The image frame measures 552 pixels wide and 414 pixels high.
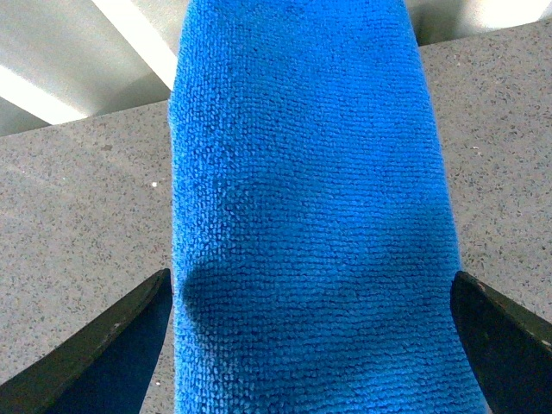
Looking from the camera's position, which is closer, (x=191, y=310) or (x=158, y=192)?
(x=191, y=310)

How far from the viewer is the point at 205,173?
4.22 inches

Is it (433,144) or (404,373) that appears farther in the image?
(433,144)

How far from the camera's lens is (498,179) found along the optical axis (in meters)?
0.250

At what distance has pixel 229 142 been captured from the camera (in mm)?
110

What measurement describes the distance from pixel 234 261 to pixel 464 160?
0.231 metres

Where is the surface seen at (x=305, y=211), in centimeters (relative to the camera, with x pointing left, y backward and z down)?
(-0.9, -11.0, 0.0)

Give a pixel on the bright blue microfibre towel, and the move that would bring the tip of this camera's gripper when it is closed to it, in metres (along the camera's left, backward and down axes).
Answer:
(302, 191), offset (0.000, -0.010, -0.028)

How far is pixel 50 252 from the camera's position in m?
0.322

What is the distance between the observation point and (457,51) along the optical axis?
28.9 centimetres

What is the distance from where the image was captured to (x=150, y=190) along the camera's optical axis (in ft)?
1.030

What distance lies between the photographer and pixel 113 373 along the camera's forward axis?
7.1 cm

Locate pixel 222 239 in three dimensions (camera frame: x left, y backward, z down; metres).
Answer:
(0.015, -0.100, 0.008)

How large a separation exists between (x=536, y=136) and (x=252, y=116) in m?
0.246

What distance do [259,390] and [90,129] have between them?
0.350 m

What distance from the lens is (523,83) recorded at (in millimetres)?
268

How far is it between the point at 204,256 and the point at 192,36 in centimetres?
8.4

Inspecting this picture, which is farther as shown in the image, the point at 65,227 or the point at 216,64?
the point at 65,227
